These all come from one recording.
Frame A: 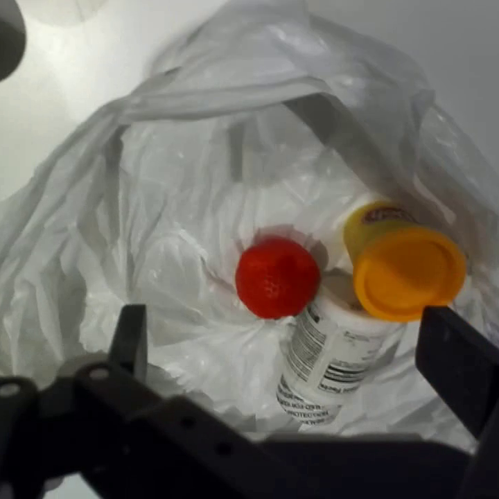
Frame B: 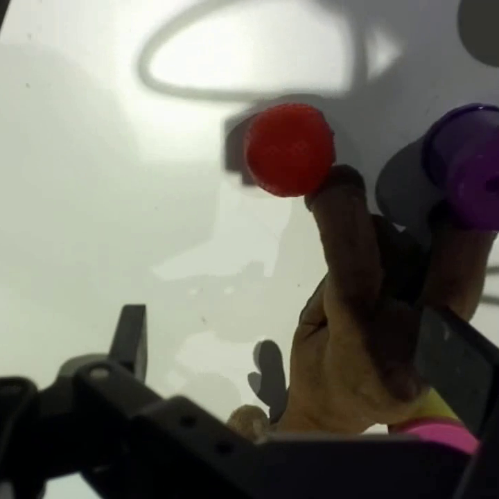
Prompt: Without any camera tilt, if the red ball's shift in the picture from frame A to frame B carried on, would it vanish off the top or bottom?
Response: Top

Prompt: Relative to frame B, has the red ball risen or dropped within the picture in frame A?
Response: Dropped

